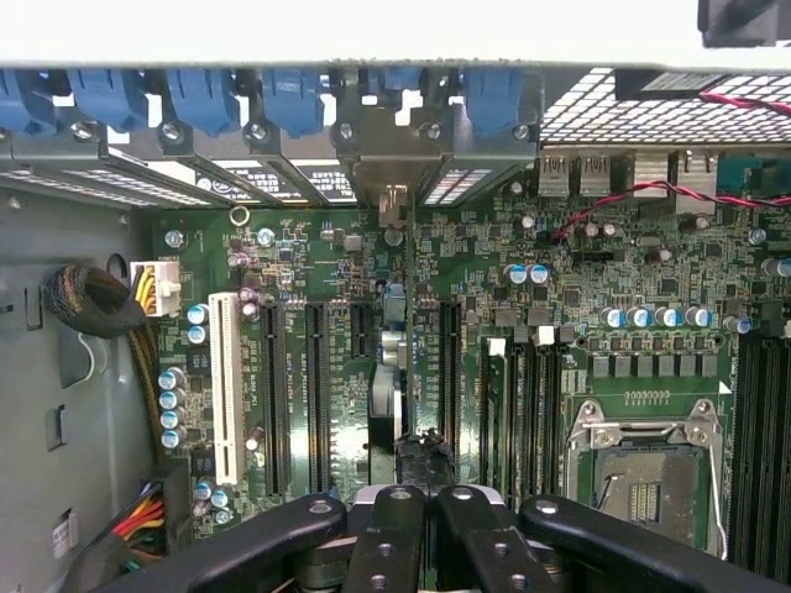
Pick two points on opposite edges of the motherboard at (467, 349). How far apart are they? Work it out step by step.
Real size: about 27.4 cm
Edges: (160, 338), (738, 359)
Size in pixels = sqrt((738 - 160)^2 + (359 - 338)^2) = 578 px
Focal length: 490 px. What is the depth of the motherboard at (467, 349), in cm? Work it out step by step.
Distance = focal length * real size / size in pixels = 490 * 27.4 / 578 = 23.2 cm
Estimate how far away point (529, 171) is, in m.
0.211
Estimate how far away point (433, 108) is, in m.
0.112
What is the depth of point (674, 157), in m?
0.195
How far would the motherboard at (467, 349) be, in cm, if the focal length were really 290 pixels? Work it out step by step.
Distance = focal length * real size / size in pixels = 290 * 27.4 / 578 = 13.7 cm
